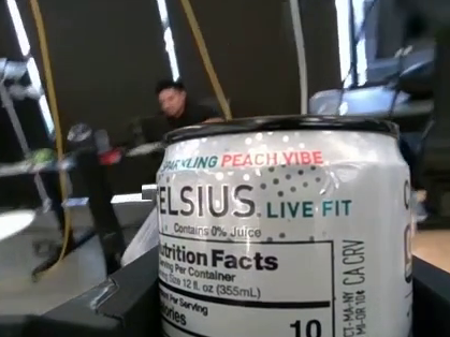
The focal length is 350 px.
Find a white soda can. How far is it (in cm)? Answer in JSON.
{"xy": [281, 220], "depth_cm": 6.3}
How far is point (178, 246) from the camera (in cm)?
7.0
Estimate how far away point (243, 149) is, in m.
0.065
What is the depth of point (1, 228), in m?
1.659
